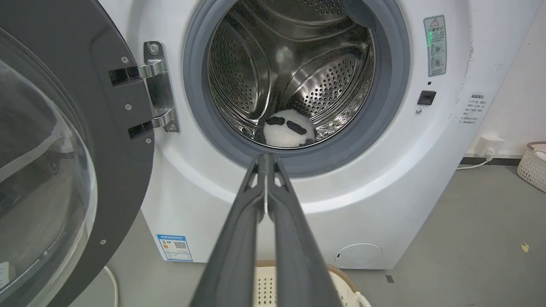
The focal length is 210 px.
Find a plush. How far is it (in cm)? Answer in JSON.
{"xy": [288, 132], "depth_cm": 52.6}
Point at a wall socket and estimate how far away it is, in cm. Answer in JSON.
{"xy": [486, 145], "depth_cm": 91.3}
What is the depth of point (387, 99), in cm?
32.1
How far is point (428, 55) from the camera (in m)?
0.29
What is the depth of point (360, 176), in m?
0.40
